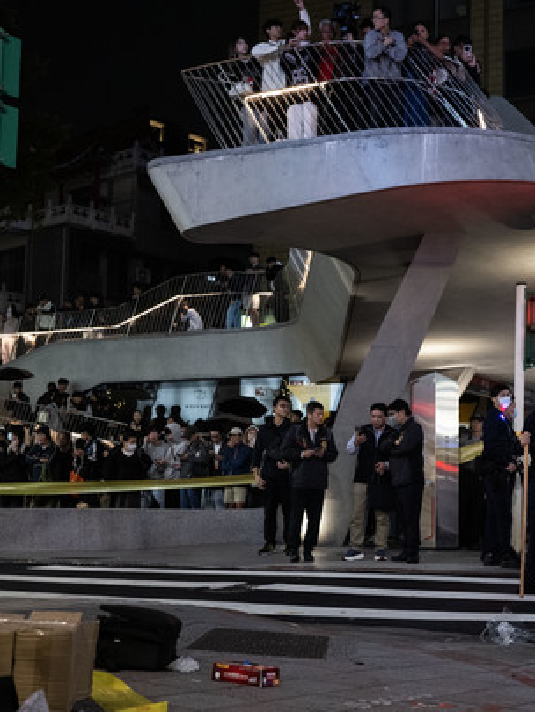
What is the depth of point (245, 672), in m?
4.679
